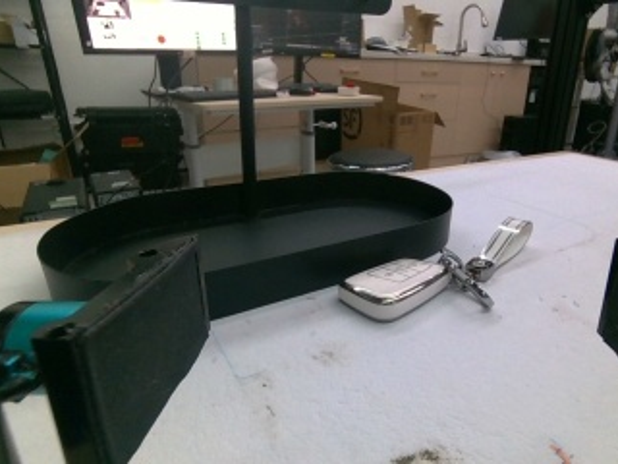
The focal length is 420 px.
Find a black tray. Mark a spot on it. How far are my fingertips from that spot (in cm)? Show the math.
Where the fingertips would meet: at (397, 259), depth ≈ 11.4 cm
Black tray: at (337, 223), depth ≈ 37.7 cm
Forward = object depth − fingertip depth = 37.7 − 11.4 = 26.3 cm
Right of the fingertips ≈ -3.2 cm
Down from the fingertips ≈ -1.5 cm
Straight-line distance = √(forward² + right² + down²) = √(26.3² + (-3.2)² + (-1.5)²) = 26.5 cm
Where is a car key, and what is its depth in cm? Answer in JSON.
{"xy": [506, 242], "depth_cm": 31.1}
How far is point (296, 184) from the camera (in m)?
0.40
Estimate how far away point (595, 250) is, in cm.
33.7
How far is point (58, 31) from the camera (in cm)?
240.3
